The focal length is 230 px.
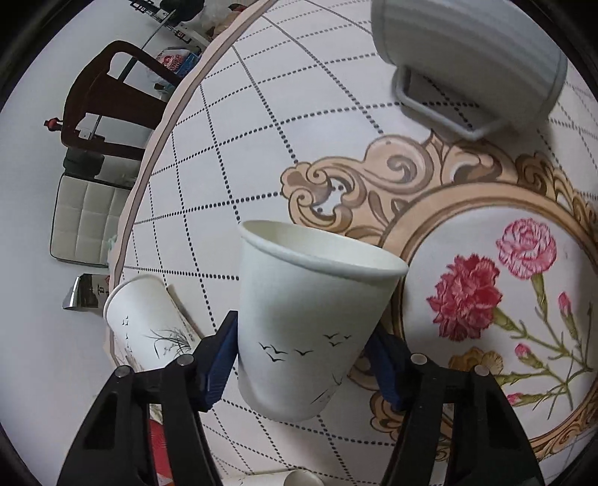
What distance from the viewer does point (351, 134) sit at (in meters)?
0.13

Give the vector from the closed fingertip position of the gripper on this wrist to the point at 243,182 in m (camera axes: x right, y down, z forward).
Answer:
(-0.043, -0.087, 0.032)

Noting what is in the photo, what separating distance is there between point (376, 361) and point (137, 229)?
0.29 m

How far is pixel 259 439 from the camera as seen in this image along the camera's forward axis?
0.15m

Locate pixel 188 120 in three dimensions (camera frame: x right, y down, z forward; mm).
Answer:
(-124, -148, 203)

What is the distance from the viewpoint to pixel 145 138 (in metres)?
1.41

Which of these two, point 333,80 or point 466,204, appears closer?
point 466,204

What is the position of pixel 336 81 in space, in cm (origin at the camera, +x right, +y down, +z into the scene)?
(2.6, -12.7, 13.4)

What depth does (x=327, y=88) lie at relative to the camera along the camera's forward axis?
13.6 centimetres

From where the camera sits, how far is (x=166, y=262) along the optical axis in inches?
7.97

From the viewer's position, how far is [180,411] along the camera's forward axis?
49 mm

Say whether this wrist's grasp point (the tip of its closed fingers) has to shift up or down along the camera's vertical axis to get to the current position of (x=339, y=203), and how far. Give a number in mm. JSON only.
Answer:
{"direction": "up", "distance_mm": 64}

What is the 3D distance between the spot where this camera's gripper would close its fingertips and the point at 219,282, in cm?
7.4

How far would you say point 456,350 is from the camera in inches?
3.90

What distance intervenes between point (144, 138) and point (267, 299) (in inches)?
81.86

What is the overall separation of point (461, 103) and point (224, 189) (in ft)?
0.61

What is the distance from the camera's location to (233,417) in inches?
6.49

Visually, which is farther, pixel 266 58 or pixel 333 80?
pixel 266 58

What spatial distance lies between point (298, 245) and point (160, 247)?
169 mm

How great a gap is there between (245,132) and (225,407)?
0.790 ft

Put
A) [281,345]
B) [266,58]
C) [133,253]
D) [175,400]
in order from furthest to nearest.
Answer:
[133,253] > [266,58] > [281,345] > [175,400]

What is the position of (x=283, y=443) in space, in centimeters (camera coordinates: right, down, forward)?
(-1.4, 15.9, 14.2)

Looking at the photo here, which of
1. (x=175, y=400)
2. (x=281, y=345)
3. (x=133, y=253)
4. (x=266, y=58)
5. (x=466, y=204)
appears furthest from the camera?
(x=133, y=253)

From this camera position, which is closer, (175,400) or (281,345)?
(175,400)

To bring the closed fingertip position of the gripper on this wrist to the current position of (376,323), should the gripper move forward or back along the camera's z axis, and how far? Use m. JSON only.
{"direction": "back", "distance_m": 0.044}

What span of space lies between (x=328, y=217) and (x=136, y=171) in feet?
6.83

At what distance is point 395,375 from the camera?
0.231 feet
